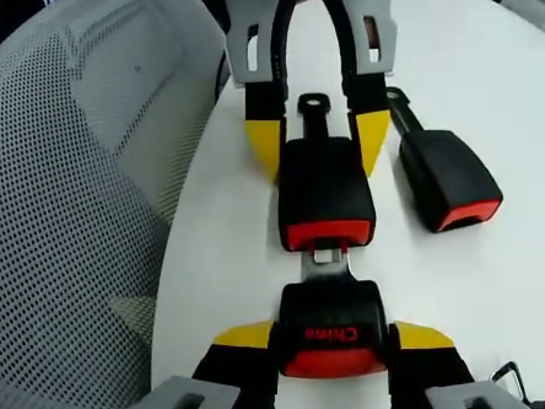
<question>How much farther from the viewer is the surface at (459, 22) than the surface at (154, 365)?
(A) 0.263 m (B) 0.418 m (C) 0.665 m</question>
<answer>A</answer>
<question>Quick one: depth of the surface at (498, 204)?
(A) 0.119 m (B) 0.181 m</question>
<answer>A</answer>
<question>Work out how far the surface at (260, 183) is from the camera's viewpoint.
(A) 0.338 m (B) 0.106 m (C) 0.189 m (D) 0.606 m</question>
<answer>C</answer>
